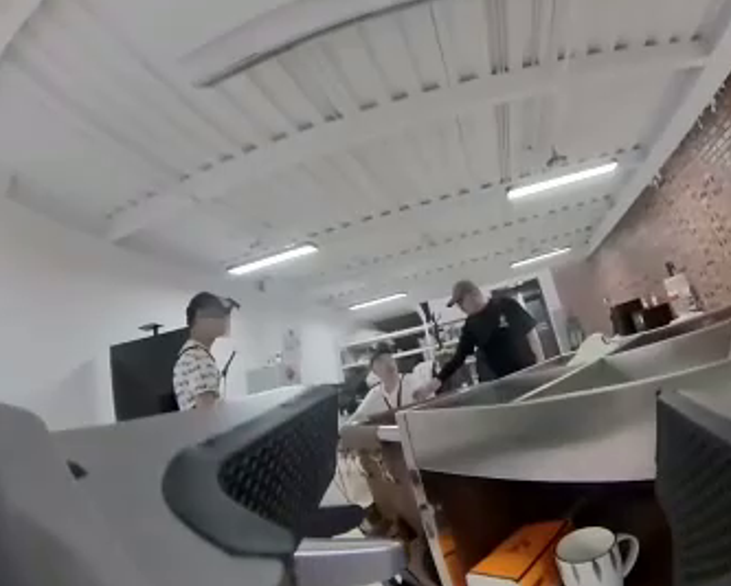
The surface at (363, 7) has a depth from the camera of 117 cm.
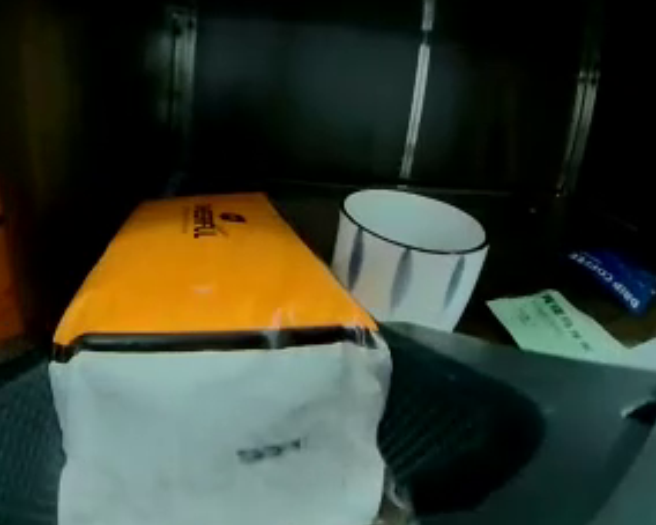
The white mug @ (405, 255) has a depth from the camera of 16 cm.
